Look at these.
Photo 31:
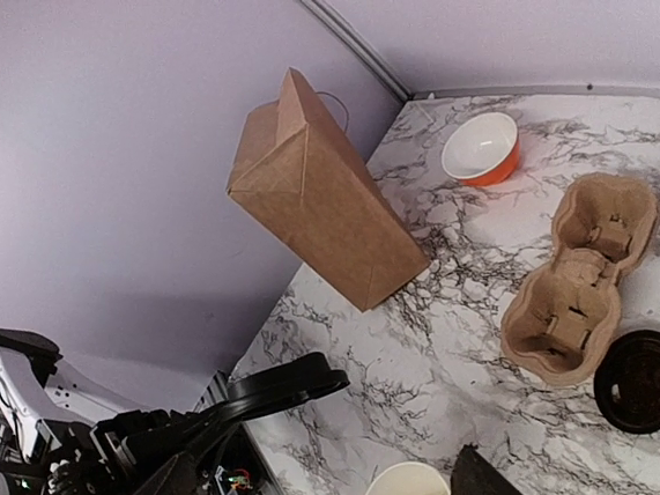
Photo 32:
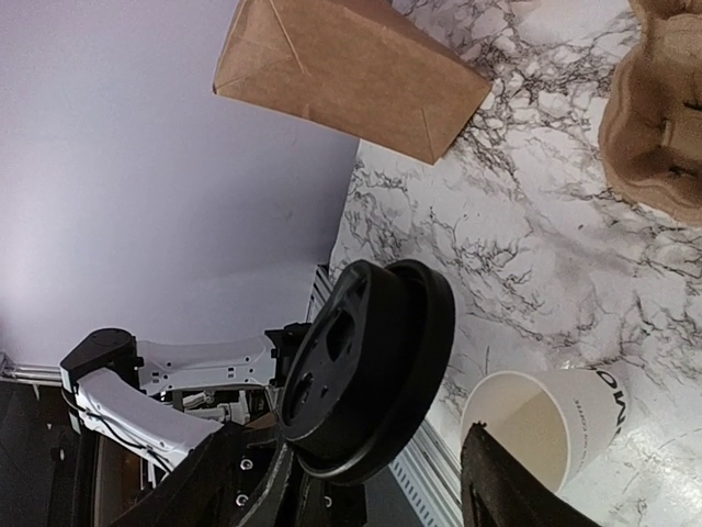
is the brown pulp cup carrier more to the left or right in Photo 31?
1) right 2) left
1)
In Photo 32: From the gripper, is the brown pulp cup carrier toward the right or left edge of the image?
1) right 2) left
1)
